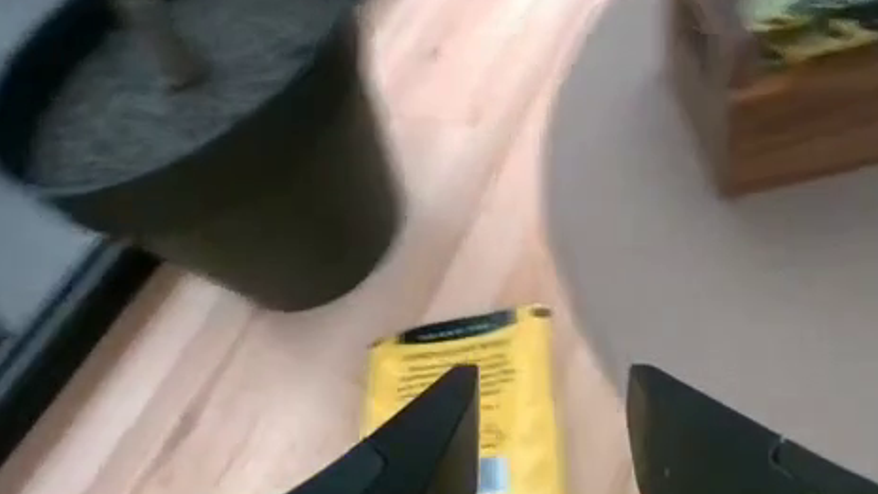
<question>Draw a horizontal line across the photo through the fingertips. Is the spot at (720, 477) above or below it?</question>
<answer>below</answer>
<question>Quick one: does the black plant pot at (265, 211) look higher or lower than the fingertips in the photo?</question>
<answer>higher</answer>
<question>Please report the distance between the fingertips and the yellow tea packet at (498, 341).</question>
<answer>4.0 in</answer>
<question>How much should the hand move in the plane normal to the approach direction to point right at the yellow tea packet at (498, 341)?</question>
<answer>left 0.4 in / down 1.3 in</answer>
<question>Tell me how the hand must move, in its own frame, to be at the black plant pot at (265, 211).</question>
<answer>left 3.1 in / up 0.6 in / forward 3.2 in</answer>
